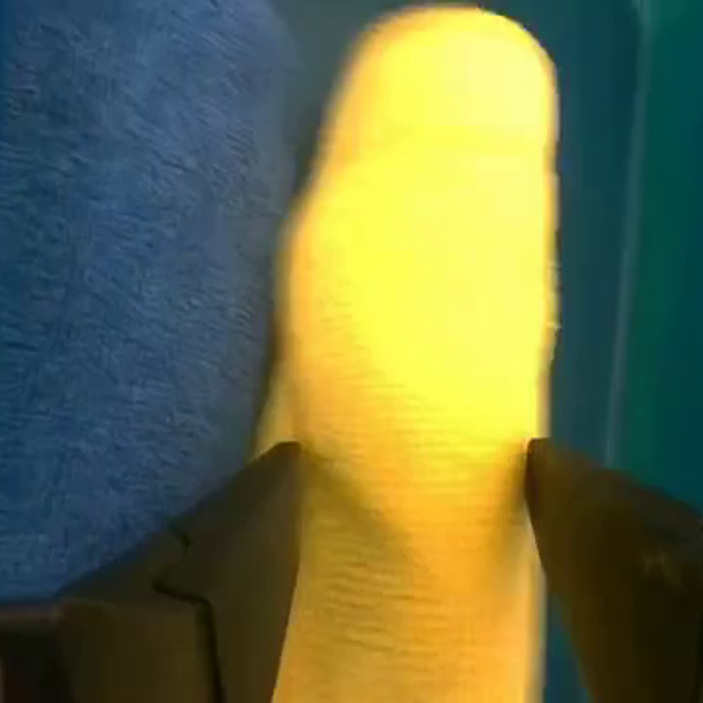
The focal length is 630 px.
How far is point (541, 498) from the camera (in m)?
0.097
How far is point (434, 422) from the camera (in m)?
0.099
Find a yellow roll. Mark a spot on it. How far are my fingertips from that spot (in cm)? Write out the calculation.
Where the fingertips would meet: pixel (408, 463), depth ≈ 10.9 cm
Yellow roll: pixel (422, 293), depth ≈ 10.1 cm
Ahead = object depth − fingertip depth = 10.1 − 10.9 = -0.8 cm
Right of the fingertips ≈ 0.2 cm
Down from the fingertips ≈ -2.8 cm
Distance = √(ahead² + right² + down²) = √((-0.8)² + 0.2² + (-2.8)²) = 2.9 cm
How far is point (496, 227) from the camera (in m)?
0.106
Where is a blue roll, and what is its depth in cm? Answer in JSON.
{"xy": [79, 293], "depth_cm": 9.5}
